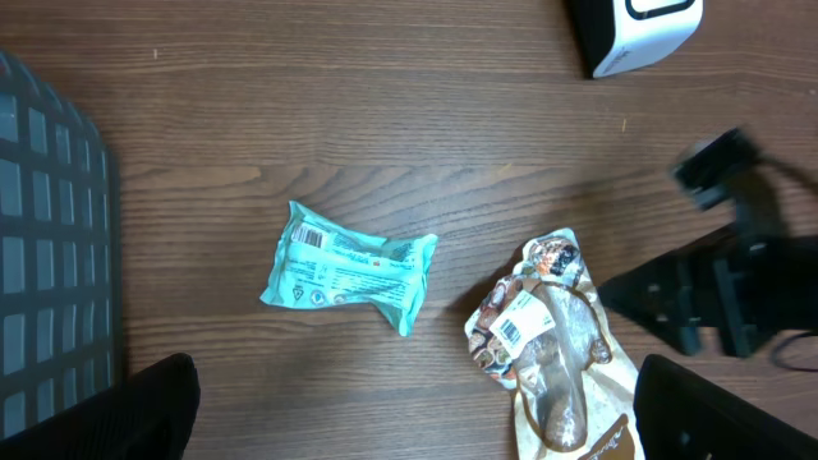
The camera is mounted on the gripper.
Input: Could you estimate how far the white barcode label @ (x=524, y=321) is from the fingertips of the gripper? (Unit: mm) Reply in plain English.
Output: The separation between the fingertips and the white barcode label @ (x=524, y=321) measures 276 millimeters.
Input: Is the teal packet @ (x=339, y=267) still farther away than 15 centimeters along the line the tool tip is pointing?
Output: Yes.
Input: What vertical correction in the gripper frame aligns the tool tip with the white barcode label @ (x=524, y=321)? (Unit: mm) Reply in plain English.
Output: The gripper's vertical error to the white barcode label @ (x=524, y=321), expressed in its own frame, is 150 millimeters down.
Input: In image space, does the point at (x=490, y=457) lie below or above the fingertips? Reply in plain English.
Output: The point at (x=490, y=457) appears below the fingertips in the picture.
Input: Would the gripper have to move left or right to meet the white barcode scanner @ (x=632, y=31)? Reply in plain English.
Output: In the photo, the white barcode scanner @ (x=632, y=31) is found to the right of the gripper.
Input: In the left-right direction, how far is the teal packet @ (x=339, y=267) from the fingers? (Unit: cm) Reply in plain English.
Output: The sideways correction needed to align the end effector with the teal packet @ (x=339, y=267) is 5.5 centimeters to the left.
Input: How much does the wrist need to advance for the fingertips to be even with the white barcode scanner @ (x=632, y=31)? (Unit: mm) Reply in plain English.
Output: Ignoring sideways offset, the white barcode scanner @ (x=632, y=31) is ahead of the fingertips along the tool axis by 316 millimeters.
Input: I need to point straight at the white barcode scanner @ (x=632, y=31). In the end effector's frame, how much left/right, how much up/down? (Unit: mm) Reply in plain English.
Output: To center the white barcode scanner @ (x=632, y=31) on the tool axis, the gripper moves 186 millimeters to the right and 71 millimeters up.
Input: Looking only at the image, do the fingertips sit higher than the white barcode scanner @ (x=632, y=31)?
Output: No.
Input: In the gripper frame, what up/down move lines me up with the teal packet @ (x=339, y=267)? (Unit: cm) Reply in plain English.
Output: The gripper's vertical error to the teal packet @ (x=339, y=267), expressed in its own frame, is 9.4 centimeters down.
